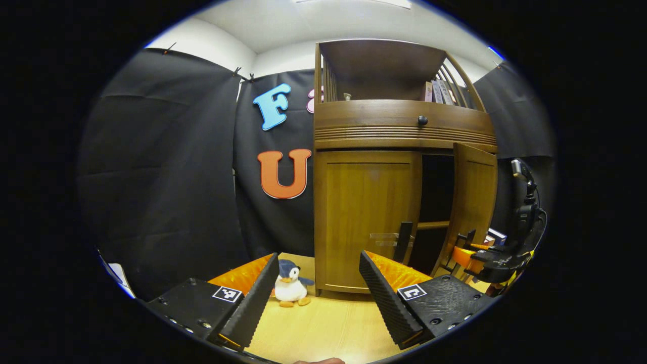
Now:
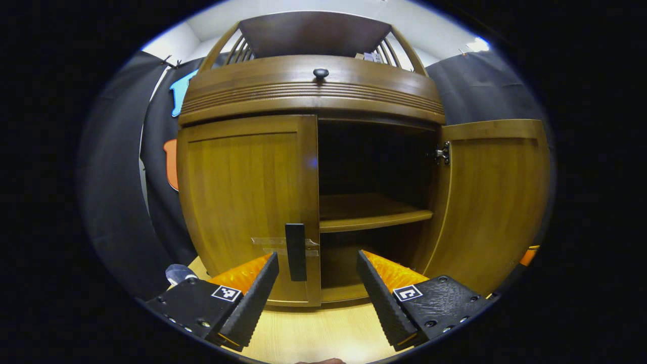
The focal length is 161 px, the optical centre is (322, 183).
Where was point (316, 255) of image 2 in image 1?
[411, 246]
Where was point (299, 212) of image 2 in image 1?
[407, 218]
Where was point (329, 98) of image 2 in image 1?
[429, 140]
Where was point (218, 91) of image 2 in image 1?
[348, 126]
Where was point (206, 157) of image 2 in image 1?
[345, 176]
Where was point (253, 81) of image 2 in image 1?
[376, 122]
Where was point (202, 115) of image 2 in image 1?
[340, 144]
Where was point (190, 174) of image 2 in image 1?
[327, 187]
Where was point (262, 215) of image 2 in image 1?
[381, 218]
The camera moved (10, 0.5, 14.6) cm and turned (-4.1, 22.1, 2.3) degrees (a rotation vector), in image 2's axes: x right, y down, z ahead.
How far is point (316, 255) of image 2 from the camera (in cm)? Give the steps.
Match in image 1: (411, 246)
Lens distortion: too large to triangulate
Depth by eye ≈ 28.1 cm
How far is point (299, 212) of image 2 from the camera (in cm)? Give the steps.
Match in image 1: (407, 218)
Lens distortion: too large to triangulate
Depth by eye ≈ 26.7 cm
